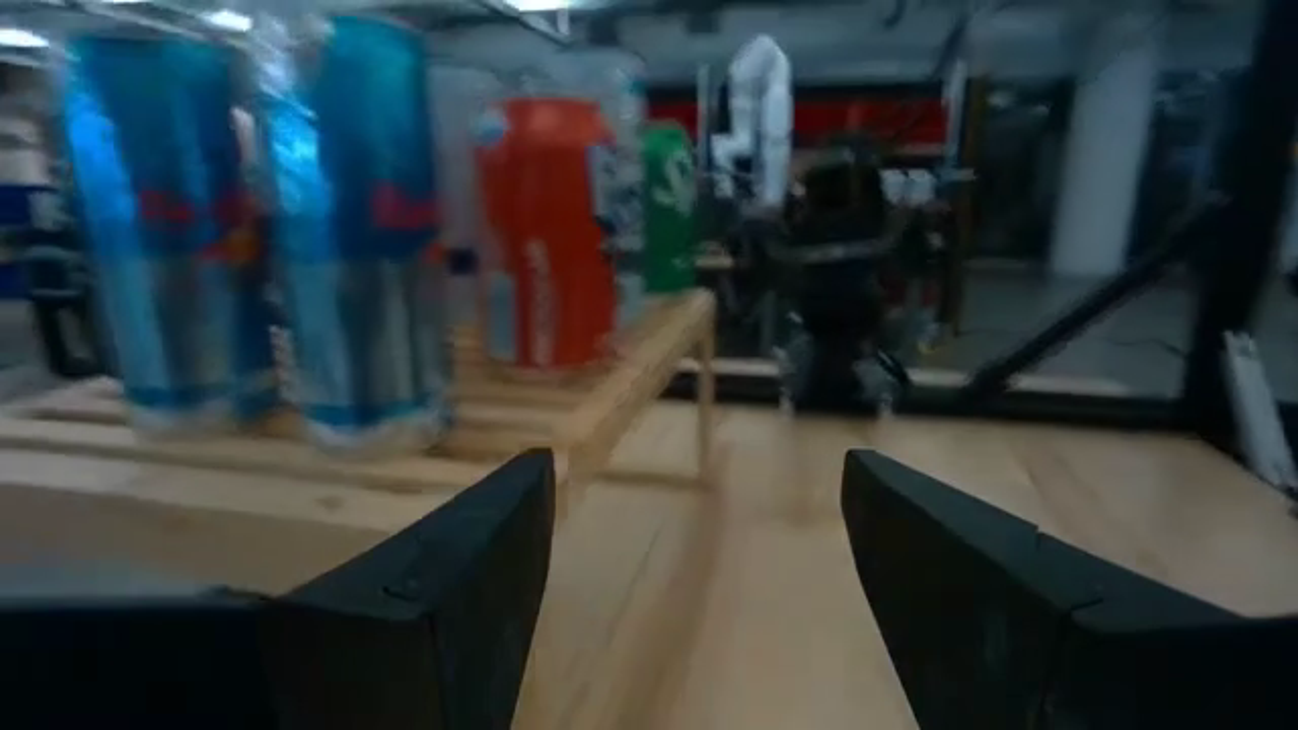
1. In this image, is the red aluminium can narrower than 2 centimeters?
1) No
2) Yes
1) No
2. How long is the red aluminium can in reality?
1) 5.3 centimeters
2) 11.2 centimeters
2) 11.2 centimeters
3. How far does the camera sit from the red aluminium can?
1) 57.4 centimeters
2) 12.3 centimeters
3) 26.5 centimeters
3) 26.5 centimeters
